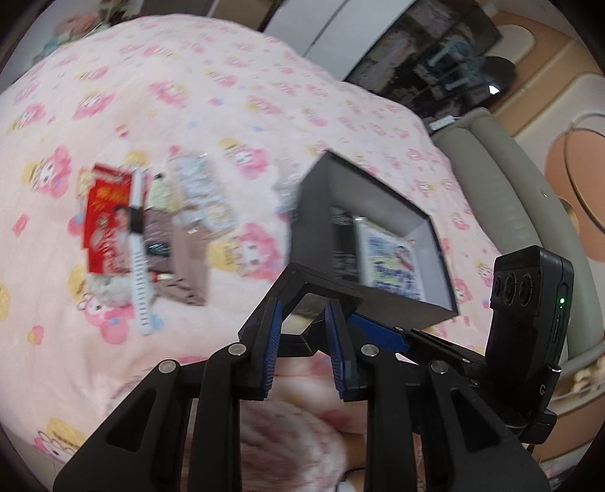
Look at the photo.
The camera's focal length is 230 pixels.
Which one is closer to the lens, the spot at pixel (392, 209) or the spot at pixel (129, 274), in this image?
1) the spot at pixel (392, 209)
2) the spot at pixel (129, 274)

2

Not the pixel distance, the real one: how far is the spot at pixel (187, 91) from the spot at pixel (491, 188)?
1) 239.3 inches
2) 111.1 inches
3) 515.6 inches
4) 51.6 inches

4

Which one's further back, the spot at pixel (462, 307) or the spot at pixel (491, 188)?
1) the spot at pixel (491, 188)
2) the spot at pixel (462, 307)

1

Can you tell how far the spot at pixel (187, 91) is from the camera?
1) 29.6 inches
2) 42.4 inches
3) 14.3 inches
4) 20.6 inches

3

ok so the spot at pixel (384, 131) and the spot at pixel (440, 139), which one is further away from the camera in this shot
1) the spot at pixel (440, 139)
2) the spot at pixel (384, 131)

1

